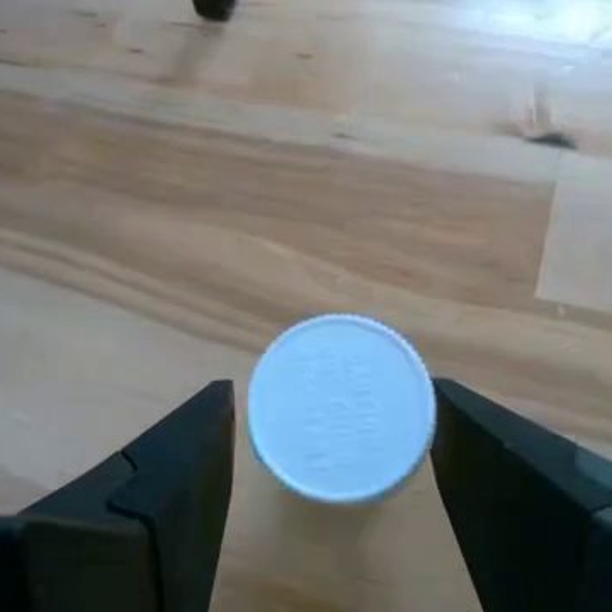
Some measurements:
Confirm or deny: the upright white-capped bottle is wider than 1 centimeter.

Yes

